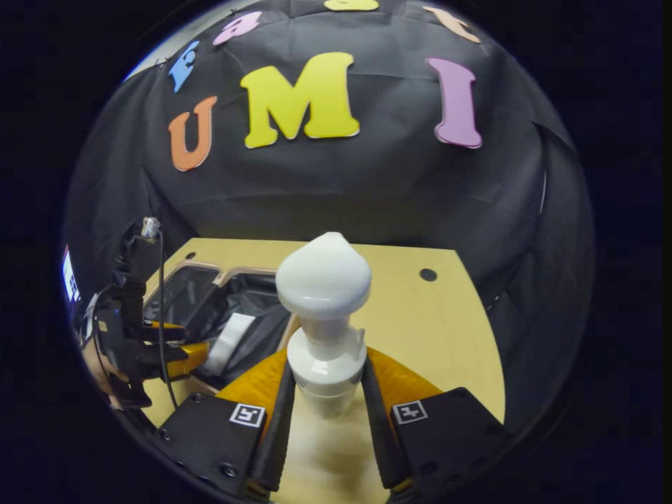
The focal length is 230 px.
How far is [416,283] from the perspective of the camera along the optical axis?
0.57 m

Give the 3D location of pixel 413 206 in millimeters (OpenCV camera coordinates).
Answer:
(244, -168, 689)

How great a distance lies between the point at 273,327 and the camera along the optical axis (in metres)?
0.43

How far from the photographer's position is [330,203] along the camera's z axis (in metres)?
0.72

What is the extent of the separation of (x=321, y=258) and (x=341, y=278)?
0.01 meters

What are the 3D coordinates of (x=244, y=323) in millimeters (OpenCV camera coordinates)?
(-194, 170, 439)

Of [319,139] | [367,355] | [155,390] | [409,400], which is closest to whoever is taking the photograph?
[409,400]

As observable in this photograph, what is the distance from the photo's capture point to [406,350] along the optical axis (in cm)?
39.5

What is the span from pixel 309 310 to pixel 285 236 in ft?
2.51

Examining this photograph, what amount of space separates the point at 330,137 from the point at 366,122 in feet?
0.39

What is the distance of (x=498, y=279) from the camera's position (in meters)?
0.79

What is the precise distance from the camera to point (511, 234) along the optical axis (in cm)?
67.3

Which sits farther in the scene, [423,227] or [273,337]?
[423,227]

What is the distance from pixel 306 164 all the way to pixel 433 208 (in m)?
0.43

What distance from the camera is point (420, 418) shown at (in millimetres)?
56

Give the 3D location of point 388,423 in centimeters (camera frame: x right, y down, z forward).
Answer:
(2.1, 7.1, 6.0)

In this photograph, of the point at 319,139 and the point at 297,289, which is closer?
the point at 297,289

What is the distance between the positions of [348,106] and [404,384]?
72.3 centimetres

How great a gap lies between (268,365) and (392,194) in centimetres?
66.7

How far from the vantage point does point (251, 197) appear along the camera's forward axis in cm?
74.5

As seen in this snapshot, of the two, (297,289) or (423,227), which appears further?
(423,227)

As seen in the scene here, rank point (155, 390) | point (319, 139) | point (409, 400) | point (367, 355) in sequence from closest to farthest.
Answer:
point (409, 400) < point (367, 355) < point (155, 390) < point (319, 139)

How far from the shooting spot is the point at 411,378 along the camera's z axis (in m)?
0.09
